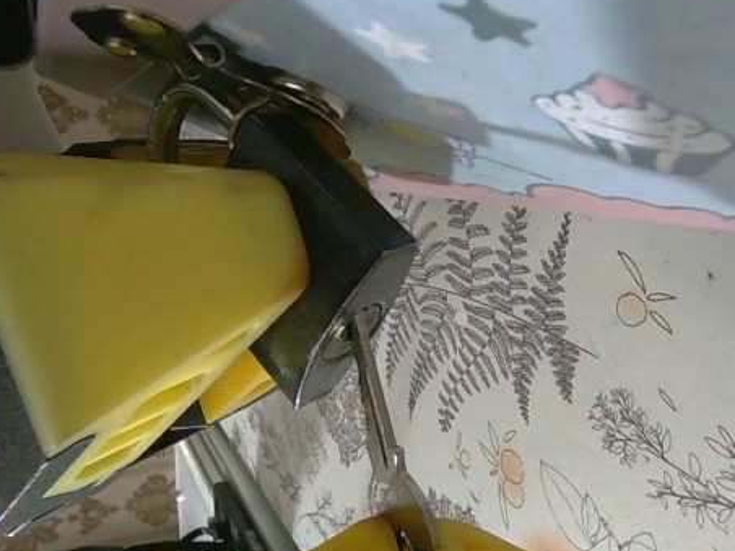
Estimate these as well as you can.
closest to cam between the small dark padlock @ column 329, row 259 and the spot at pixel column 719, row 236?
The small dark padlock @ column 329, row 259
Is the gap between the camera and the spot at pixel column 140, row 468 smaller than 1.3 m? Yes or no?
Yes
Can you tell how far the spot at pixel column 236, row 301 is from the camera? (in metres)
0.078 m
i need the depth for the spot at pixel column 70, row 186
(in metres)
0.077 m
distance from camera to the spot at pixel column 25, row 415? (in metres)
0.079 m
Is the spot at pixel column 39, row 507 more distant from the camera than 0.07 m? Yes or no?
Yes
